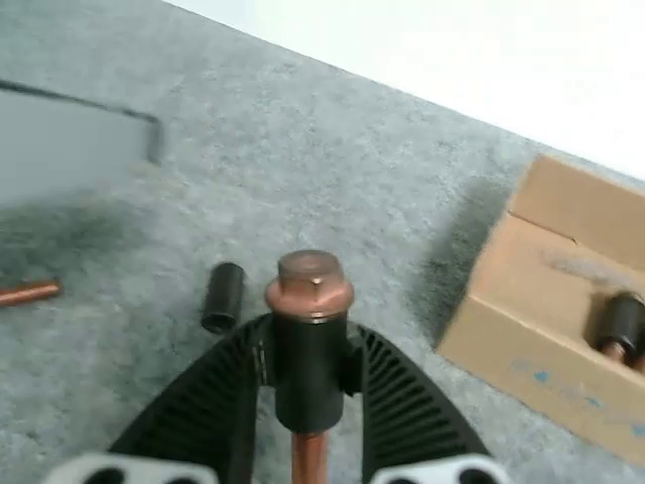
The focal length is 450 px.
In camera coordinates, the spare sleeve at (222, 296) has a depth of 22.8 centimeters.
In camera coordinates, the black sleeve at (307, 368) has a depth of 10.3 centimeters.
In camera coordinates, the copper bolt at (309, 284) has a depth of 9.5 centimeters.
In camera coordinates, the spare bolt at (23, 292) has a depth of 21.9 centimeters.
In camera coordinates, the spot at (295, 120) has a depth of 38.7 centimeters.
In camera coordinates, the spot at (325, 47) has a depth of 47.2 centimeters.
